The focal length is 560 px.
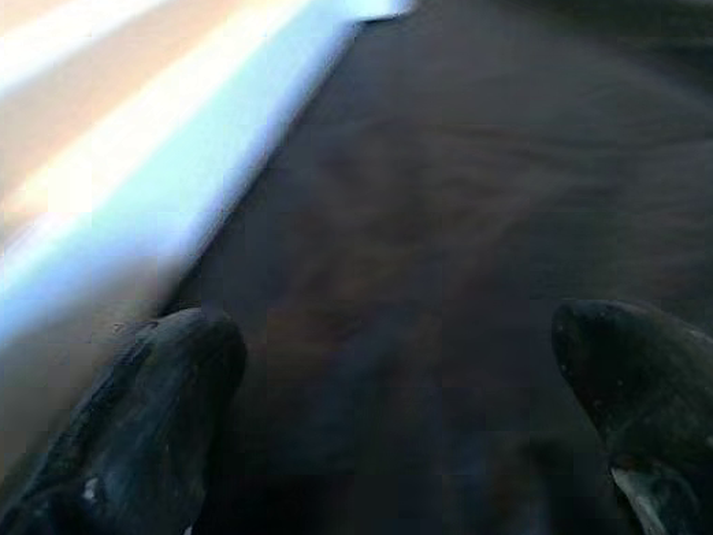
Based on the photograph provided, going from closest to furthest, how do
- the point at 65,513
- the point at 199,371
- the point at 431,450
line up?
the point at 65,513, the point at 199,371, the point at 431,450

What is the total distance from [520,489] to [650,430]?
0.038 m

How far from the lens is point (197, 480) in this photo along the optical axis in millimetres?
81

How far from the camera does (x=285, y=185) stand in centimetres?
18.0

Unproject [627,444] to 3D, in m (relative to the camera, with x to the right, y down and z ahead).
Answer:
(0.039, 0.026, 0.079)

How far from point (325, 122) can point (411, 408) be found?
0.122 meters

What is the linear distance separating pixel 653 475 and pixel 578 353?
23 millimetres

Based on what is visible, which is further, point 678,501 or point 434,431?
point 434,431

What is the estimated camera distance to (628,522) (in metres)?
0.083

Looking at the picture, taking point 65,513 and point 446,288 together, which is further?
point 446,288

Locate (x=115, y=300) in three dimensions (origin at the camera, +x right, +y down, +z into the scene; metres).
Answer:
(-0.046, 0.006, 0.104)

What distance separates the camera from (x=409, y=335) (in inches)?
5.24

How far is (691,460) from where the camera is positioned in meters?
0.067

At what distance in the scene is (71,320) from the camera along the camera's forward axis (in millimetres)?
90

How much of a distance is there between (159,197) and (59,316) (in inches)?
1.41

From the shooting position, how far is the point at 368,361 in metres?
0.127

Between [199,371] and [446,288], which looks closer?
[199,371]

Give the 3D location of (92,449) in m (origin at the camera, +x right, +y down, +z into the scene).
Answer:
(-0.029, 0.020, 0.060)

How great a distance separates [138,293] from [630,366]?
91 mm

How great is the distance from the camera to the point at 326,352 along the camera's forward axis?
0.423 feet

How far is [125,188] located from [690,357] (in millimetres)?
97

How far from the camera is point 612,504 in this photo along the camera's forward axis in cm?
9.7

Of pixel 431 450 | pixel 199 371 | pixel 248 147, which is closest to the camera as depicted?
pixel 199 371
